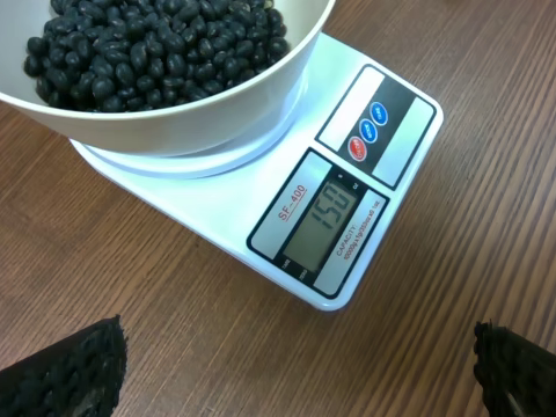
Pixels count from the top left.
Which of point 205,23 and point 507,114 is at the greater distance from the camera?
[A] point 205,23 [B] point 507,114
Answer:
[B] point 507,114
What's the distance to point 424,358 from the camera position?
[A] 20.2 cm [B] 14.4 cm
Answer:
[A] 20.2 cm
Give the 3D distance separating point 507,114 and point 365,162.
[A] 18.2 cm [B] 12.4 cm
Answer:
[B] 12.4 cm
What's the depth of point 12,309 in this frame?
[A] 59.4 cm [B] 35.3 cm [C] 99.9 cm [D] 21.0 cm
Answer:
[D] 21.0 cm
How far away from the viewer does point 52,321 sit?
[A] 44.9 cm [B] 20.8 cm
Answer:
[B] 20.8 cm
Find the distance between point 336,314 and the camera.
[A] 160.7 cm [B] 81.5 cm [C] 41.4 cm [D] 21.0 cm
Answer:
[D] 21.0 cm
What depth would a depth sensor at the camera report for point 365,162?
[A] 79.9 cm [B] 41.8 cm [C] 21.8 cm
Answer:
[C] 21.8 cm
